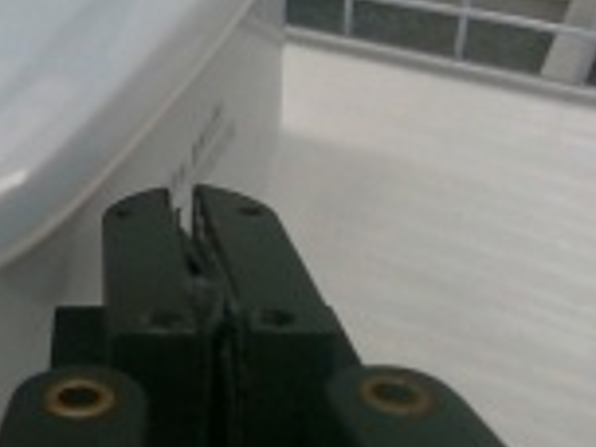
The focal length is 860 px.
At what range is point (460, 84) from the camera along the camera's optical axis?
19.5 centimetres

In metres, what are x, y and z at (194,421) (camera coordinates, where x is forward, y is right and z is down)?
(0.077, -0.009, 0.018)

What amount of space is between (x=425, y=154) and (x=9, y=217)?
0.108 meters

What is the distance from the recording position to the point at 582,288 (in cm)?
15.9

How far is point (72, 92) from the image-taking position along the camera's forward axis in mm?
97

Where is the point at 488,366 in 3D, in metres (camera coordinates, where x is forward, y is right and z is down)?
(0.148, 0.029, 0.023)

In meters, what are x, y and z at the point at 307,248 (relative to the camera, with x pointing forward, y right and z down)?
(0.164, 0.001, 0.005)

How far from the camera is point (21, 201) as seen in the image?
0.291ft

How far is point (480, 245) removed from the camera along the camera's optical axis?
0.542ft

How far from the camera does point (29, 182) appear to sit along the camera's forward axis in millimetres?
89

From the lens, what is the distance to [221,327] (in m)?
0.082

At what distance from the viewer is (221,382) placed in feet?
0.263

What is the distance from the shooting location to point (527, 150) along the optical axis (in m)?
0.182

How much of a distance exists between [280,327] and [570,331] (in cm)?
8.9
